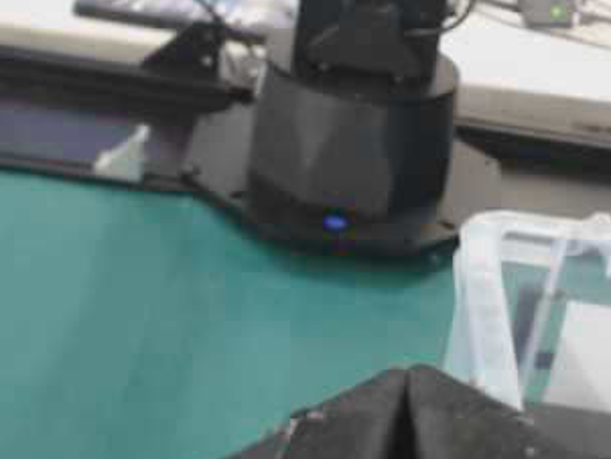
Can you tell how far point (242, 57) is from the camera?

985 millimetres

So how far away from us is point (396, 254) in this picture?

758 millimetres

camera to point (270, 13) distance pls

1145 millimetres

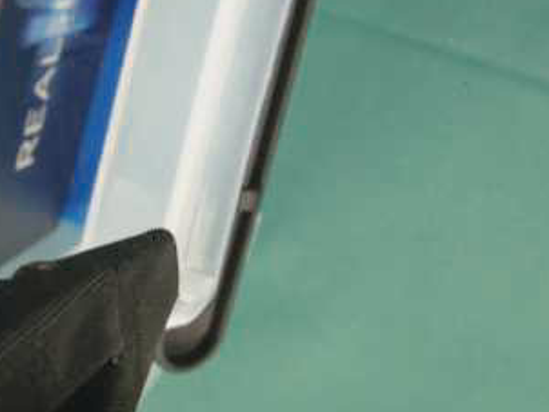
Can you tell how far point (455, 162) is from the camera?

387 millimetres

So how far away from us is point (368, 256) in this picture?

400 millimetres

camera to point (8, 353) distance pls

113 millimetres

